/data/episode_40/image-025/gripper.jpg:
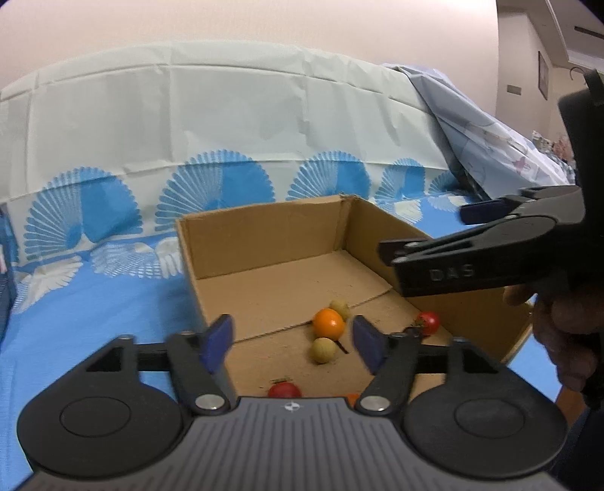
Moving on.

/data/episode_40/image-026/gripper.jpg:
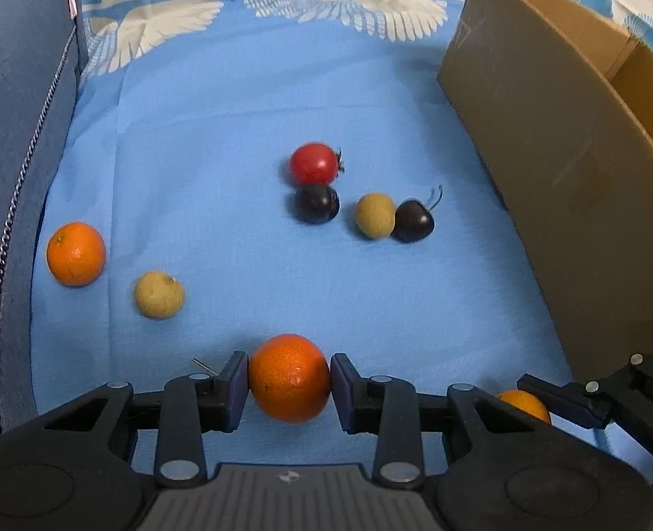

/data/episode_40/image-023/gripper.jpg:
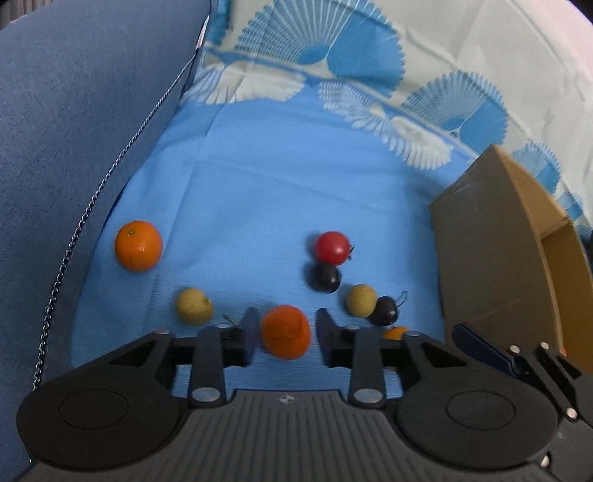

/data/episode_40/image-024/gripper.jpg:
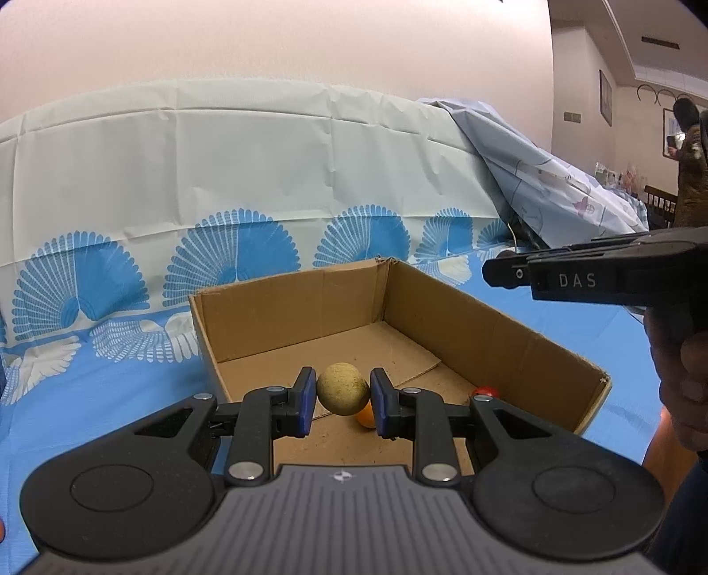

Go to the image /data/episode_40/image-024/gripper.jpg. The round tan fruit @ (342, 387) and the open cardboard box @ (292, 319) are 29.5 centimeters apart.
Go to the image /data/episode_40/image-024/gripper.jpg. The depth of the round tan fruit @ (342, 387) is 13.7 centimeters.
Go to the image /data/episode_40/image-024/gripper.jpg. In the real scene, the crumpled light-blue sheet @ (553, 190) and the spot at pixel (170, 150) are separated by 101.3 centimeters, point to point.
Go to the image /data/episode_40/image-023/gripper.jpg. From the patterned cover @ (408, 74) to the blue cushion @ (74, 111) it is 47.1 centimeters.
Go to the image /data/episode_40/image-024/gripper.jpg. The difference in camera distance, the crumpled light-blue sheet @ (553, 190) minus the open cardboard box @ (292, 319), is 40.7 centimeters.
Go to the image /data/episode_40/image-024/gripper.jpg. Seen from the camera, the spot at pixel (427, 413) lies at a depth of 8.9 centimeters.
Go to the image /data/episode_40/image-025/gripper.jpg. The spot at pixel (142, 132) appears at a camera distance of 45.5 centimeters.
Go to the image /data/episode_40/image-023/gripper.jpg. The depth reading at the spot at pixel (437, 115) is 42.5 centimeters.
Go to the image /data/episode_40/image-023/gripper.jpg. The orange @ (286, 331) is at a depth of 18.3 centimeters.
